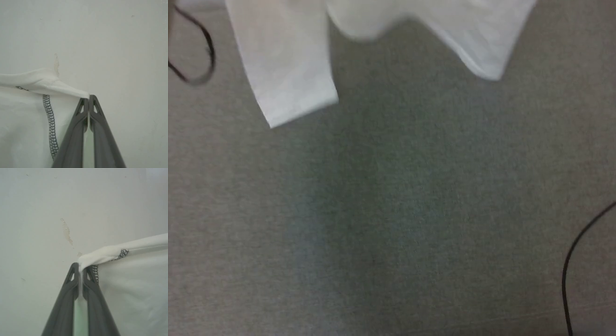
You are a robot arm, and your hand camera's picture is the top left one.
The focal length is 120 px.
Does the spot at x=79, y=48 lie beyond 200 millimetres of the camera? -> yes
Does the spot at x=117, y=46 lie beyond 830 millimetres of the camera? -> no
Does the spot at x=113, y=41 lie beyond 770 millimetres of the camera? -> no
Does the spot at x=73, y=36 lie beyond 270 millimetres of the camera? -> yes
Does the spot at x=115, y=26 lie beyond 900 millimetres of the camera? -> no
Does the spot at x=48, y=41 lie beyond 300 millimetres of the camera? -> yes
